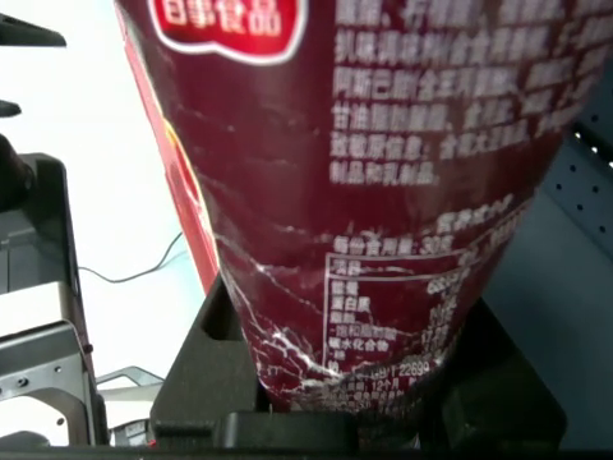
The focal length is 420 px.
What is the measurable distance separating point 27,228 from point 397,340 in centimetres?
55.8

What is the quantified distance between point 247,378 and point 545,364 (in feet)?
0.970

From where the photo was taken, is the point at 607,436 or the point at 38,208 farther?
the point at 38,208

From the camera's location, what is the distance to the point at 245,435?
0.069 metres

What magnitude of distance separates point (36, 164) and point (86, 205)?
1.041 m

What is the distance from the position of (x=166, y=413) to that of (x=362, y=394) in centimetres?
3.4

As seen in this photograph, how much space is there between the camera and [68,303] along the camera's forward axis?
45.3cm

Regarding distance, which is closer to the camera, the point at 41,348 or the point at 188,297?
the point at 41,348

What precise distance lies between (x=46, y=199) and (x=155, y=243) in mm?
922

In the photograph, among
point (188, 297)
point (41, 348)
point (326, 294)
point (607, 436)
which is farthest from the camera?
point (188, 297)

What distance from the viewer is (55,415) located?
0.392 metres

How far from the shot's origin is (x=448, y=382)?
78mm

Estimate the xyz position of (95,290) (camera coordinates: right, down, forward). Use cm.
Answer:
(-67.5, 19.4, 131.3)

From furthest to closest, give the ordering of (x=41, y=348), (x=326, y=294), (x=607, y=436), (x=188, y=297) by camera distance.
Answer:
(x=188, y=297) > (x=41, y=348) > (x=607, y=436) > (x=326, y=294)

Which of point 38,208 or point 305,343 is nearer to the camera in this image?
point 305,343

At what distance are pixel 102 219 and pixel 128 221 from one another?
0.093 m

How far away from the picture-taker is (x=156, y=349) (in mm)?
1194

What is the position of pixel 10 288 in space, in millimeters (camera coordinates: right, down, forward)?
(-329, 65, 454)

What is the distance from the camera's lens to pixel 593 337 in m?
0.310

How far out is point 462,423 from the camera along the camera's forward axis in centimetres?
7.1

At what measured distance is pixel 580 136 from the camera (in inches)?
13.88

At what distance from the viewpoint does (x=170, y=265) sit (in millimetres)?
1350

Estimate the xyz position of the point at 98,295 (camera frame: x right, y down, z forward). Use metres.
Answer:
(-0.657, 0.209, 1.301)
